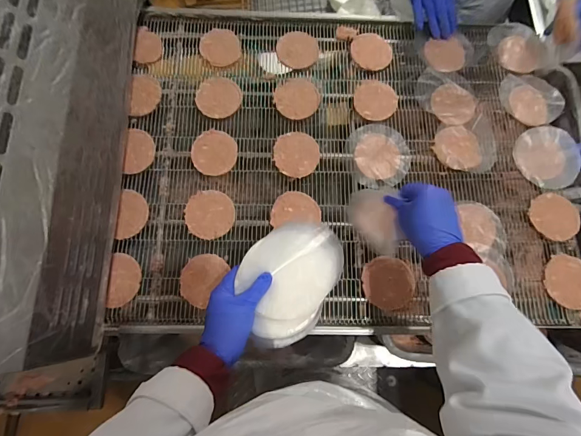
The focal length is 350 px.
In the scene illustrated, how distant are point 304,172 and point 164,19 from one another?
435 mm

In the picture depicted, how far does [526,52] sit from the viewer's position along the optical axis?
728 mm

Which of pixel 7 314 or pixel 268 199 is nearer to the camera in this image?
pixel 7 314

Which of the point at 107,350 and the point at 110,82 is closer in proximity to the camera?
the point at 110,82

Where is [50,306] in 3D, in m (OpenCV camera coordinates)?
(-0.276, 0.101, 0.399)

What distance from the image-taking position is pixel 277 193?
617 mm

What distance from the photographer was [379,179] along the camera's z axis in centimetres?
62.7

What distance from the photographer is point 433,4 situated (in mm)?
683

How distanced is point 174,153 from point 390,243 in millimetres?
412

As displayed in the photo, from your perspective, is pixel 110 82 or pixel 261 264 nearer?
pixel 261 264

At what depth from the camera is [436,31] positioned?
700 millimetres

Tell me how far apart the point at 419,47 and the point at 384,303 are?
52.0 cm

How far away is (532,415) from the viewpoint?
29.8cm

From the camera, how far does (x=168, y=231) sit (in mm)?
601

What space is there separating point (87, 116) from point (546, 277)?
757 millimetres

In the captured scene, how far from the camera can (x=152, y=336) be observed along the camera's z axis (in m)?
0.845

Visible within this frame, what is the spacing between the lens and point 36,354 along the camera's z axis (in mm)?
380

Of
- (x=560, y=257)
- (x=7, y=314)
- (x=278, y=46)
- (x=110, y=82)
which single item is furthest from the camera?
(x=278, y=46)

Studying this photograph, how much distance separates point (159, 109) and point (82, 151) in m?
0.224

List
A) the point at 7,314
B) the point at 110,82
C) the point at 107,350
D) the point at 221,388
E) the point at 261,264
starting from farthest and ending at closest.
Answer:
the point at 107,350 → the point at 110,82 → the point at 261,264 → the point at 221,388 → the point at 7,314

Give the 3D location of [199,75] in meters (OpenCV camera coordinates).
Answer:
(-0.176, -0.276, 0.673)

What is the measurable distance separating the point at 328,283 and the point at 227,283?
0.140m

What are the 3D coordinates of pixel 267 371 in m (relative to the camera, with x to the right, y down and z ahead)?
(-0.050, 0.337, 0.760)
